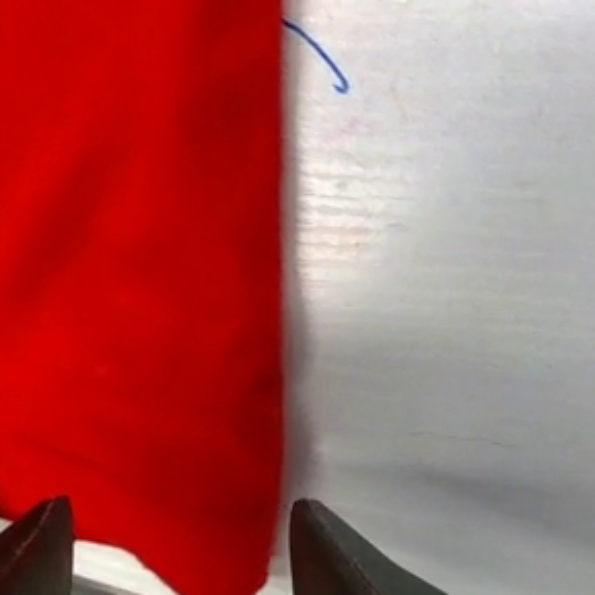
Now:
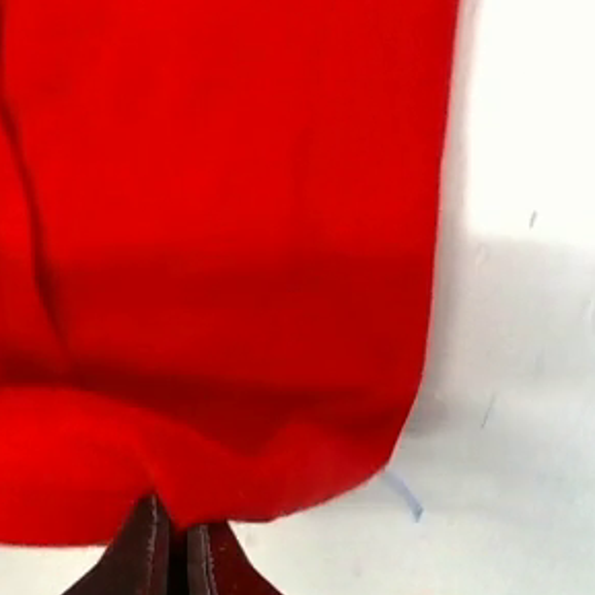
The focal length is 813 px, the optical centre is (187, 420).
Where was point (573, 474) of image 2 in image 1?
out of view
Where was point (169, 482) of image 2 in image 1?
moved
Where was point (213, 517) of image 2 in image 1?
on the gripper
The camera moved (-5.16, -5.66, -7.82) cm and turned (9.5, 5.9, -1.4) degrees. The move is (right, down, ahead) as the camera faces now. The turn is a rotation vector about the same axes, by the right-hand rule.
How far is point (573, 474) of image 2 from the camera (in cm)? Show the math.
In image 1: out of view, so can't triangulate
Estimated depth: about 20.4 cm
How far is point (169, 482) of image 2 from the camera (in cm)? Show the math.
In image 1: it moved, so can't triangulate
Estimated depth: about 13.8 cm
